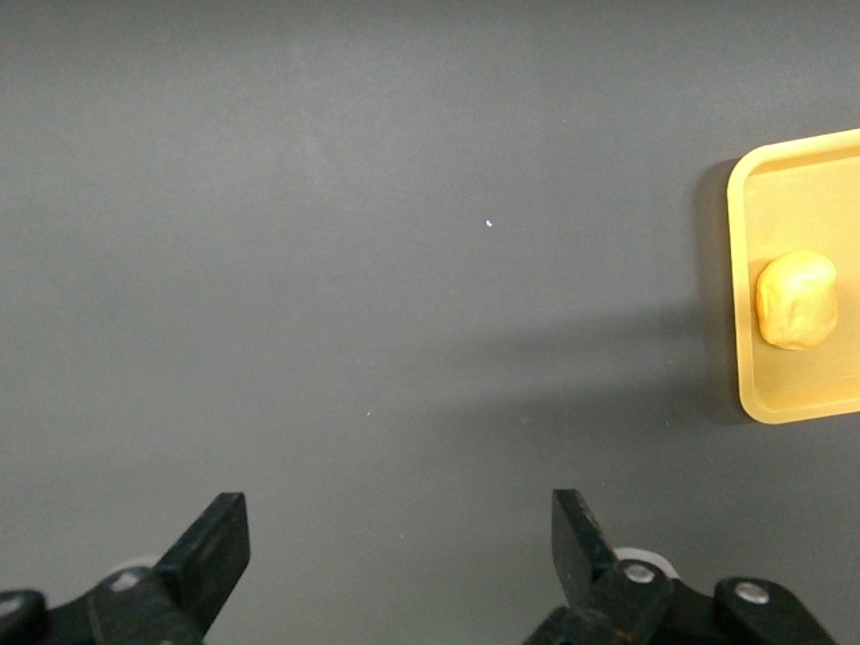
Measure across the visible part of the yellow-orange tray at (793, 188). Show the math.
Physical size ≈ 26.2 cm
Edges: (793, 141), (793, 419)
Apparent size = 419 - 141 = 278 px
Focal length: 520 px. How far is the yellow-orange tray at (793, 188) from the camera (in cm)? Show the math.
Depth = focal length · physical size / apparent size = 520 · 26.2 / 278 = 49.0 cm
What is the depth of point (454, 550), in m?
0.566
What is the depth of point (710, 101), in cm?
47.1
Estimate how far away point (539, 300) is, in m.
0.510
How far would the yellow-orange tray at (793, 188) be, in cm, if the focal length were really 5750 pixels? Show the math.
Depth = focal length · physical size / apparent size = 5750 · 26.2 / 278 = 541.9 cm
